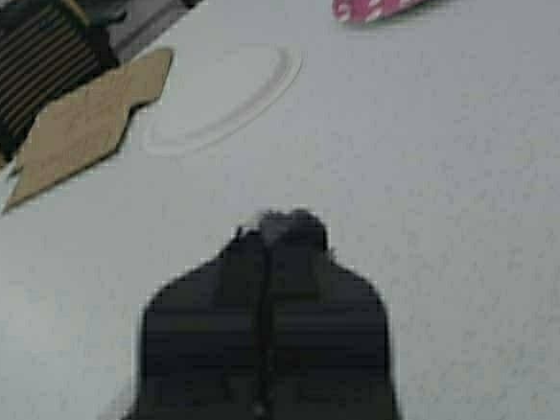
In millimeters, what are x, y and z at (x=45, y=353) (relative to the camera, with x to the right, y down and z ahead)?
(-179, 109, 473)

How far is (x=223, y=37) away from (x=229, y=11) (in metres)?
0.100

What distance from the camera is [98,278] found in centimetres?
51.8

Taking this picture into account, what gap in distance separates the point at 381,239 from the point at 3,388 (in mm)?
306

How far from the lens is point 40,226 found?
2.151ft

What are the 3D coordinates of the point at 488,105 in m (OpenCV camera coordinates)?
(0.148, -0.075, 0.430)

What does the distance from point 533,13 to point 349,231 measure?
0.253 m

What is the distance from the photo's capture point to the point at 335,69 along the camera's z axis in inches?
23.26

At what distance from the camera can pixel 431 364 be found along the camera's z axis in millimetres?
298

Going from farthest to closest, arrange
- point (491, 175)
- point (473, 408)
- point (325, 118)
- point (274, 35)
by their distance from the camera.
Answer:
point (274, 35) → point (325, 118) → point (491, 175) → point (473, 408)

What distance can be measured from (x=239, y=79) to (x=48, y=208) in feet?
0.839

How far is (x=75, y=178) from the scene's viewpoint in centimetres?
71.5

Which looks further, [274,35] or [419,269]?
[274,35]

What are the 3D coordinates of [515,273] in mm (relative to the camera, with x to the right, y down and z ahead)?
(121, 33, 314)

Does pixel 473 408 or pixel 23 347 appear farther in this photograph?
pixel 23 347

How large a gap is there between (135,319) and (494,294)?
25.8 centimetres

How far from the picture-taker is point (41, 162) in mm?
783

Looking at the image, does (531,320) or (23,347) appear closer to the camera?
(531,320)

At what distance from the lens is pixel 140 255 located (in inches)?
20.12

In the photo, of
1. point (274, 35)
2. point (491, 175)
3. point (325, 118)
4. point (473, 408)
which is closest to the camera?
point (473, 408)

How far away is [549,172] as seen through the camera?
13.91 inches

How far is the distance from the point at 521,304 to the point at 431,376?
2.24 inches

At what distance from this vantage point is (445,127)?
436 millimetres
